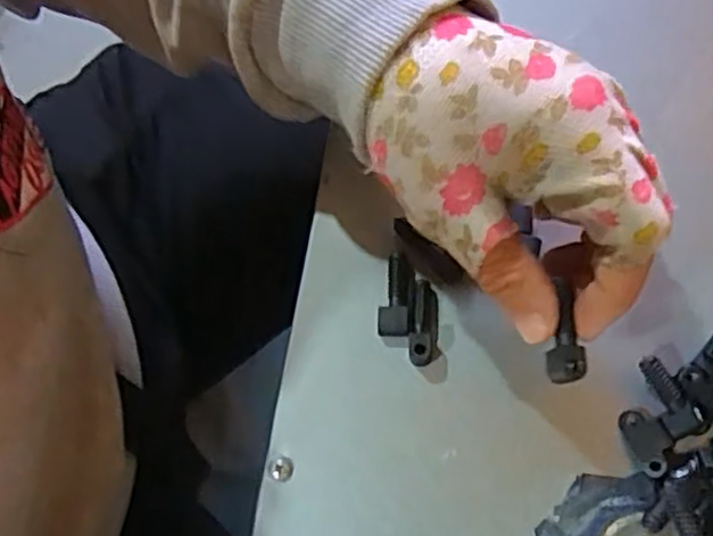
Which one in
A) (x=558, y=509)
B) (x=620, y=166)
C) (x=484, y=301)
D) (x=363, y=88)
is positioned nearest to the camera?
(x=620, y=166)

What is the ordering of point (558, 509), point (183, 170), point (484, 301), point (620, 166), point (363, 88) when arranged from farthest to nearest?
point (183, 170) → point (484, 301) → point (558, 509) → point (363, 88) → point (620, 166)

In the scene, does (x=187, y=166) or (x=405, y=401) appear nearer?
(x=405, y=401)

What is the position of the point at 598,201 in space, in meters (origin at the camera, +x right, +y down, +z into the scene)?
(0.072, -0.019, 0.216)

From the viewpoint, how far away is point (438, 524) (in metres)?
0.291

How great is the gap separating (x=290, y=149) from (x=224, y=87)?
71mm

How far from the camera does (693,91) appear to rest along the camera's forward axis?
0.340m

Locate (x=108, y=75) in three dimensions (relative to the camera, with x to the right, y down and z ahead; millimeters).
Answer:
(-169, -130, 557)

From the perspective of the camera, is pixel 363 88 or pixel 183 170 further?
pixel 183 170

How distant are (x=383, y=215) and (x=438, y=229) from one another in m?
0.092

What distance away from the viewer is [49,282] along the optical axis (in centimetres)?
31.4

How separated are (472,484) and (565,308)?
91 mm

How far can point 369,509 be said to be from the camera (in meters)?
0.296

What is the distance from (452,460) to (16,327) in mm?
176

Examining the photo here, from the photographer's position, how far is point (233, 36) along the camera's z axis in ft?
0.884

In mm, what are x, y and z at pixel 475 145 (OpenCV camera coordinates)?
(37, -36, 225)

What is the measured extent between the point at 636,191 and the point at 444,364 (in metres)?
0.121

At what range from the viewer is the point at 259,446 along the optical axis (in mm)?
627

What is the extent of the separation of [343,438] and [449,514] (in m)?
0.054

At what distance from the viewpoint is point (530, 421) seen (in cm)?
29.7

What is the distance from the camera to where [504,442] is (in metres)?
0.296

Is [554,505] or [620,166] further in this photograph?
[554,505]

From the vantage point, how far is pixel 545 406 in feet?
0.978
